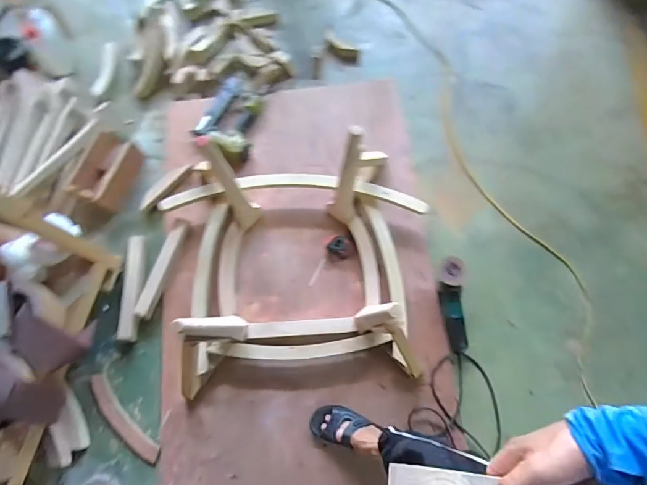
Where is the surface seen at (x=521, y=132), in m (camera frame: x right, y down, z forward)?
(0.760, -0.422, 1.547)

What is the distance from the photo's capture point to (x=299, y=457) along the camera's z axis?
1227mm

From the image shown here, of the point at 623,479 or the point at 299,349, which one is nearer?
the point at 623,479

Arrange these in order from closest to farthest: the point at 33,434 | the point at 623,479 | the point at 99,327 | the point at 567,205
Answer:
the point at 623,479
the point at 33,434
the point at 99,327
the point at 567,205

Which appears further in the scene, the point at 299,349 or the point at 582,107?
the point at 582,107

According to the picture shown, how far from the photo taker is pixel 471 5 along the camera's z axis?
1.809 meters

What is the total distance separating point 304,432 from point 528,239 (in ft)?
3.287

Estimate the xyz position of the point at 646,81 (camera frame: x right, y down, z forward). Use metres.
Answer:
(1.249, -0.624, 1.561)

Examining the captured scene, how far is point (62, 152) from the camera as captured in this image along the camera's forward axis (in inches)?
57.43

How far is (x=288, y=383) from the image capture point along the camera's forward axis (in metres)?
1.283

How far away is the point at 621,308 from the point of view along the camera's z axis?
1342mm

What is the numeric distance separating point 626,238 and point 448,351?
29.45 inches

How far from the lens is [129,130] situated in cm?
166.6

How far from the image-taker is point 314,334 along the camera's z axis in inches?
51.43

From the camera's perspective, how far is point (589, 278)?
140.0 cm

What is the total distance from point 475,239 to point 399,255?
29.5 centimetres

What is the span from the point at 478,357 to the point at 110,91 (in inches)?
66.25

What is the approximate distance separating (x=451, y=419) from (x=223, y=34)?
5.531 feet

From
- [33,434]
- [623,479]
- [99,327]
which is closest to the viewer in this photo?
[623,479]

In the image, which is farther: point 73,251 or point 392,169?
point 392,169

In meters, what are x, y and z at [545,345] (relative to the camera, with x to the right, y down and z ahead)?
(0.728, 0.339, 1.325)

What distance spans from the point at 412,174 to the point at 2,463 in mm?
1497

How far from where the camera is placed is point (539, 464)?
0.361 metres
